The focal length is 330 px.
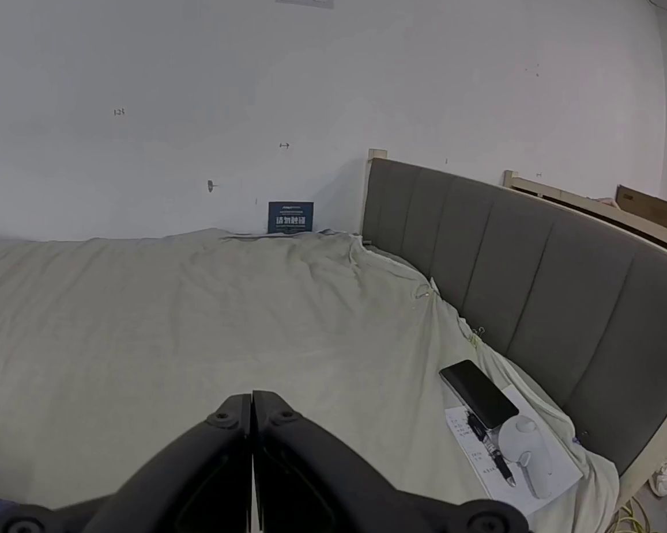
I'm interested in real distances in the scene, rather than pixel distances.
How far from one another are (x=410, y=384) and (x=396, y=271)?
420 millimetres

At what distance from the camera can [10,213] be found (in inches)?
33.05

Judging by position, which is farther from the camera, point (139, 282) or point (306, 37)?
point (306, 37)

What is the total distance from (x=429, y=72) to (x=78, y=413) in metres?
1.568

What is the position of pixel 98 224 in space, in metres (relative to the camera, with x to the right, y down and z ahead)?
(-0.876, -0.158, 1.003)

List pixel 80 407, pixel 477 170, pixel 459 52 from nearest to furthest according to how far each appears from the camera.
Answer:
pixel 80 407
pixel 459 52
pixel 477 170

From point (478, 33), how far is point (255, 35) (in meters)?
1.049

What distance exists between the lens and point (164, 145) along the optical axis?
996 mm

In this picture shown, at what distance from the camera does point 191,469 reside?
0.195ft

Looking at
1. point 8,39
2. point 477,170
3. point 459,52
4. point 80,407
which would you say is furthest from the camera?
point 477,170

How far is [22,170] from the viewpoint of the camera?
0.808 metres

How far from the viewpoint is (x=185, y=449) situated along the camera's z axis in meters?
0.066

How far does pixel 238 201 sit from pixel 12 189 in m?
0.940

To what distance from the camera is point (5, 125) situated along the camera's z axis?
28.05 inches

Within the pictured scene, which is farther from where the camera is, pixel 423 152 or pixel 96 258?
pixel 423 152

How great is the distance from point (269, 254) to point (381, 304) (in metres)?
0.403

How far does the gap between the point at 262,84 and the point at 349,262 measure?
2.306 ft

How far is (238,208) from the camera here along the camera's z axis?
3.871 feet

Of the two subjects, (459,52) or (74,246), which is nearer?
(74,246)

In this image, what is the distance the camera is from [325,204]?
4.237ft

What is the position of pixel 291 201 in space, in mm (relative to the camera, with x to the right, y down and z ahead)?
(-158, -252, 1238)

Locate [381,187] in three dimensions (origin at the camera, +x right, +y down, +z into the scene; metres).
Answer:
(0.170, -0.265, 1.098)

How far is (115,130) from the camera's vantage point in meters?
0.909
